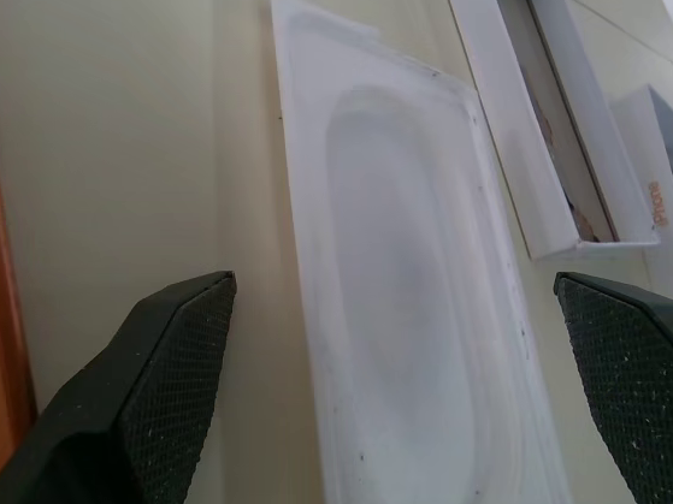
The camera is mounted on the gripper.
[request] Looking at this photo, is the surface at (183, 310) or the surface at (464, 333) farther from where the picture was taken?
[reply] surface at (464, 333)
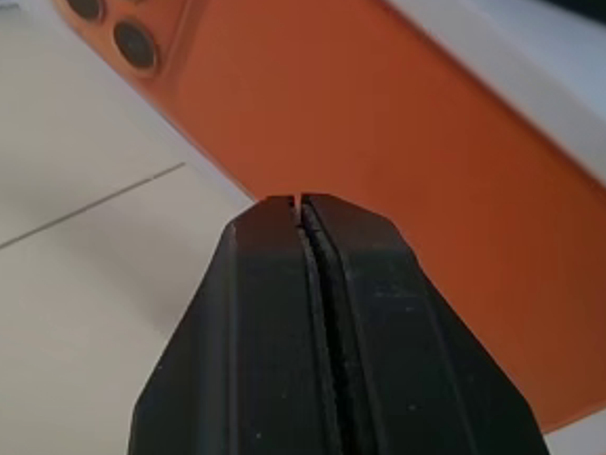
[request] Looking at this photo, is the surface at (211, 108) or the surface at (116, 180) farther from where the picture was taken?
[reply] surface at (116, 180)
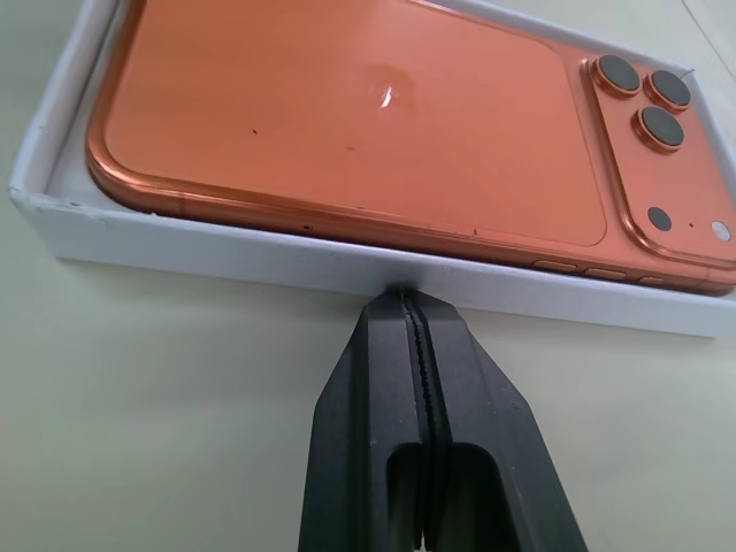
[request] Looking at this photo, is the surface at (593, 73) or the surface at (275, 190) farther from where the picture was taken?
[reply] surface at (593, 73)
